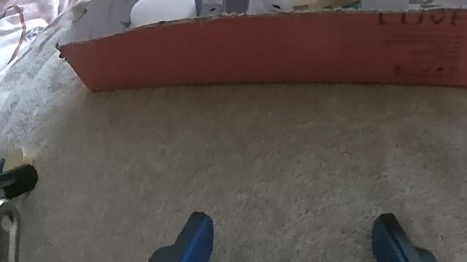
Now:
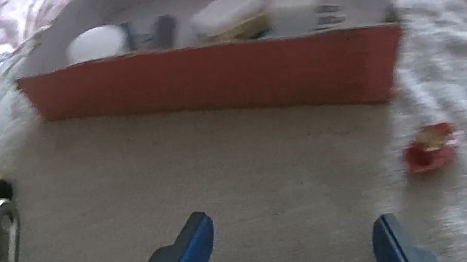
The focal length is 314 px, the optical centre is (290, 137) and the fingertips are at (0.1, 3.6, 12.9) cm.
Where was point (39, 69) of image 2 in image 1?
[87, 36]
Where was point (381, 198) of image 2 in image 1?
out of view
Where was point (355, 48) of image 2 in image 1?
[455, 29]
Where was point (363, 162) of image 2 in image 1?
[457, 147]
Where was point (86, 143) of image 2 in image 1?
[143, 116]
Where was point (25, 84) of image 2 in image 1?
[70, 51]
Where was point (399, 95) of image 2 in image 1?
out of view
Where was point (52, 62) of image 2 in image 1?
[101, 31]
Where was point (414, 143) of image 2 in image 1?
out of view
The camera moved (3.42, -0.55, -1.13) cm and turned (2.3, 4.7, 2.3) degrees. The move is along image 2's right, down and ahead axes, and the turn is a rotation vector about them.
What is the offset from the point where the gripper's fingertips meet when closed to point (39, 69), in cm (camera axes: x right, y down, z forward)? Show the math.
Same point in image 1: (87, 36)
Lens distortion: too large to triangulate
Depth ≈ 19.8 cm
Right of the camera ≈ -21.3 cm
Down from the camera ≈ -5.8 cm
Offset = (right, down, depth) - fingertips = (-21.3, -5.8, 19.8) - (0.1, 3.6, 12.9) = (-21.4, -9.4, 6.9) cm
Would closing now pinch that exact spot? no
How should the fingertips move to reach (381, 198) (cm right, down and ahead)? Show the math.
Same point in image 1: out of view, so can't triangulate
Depth ≈ 13.8 cm
Right of the camera ≈ 4.2 cm
Down from the camera ≈ 2.8 cm
Offset = (right, down, depth) - fingertips = (4.2, 2.8, 13.8) - (0.1, 3.6, 12.9) = (4.1, -0.8, 0.9) cm
Would closing now pinch that exact spot? maybe
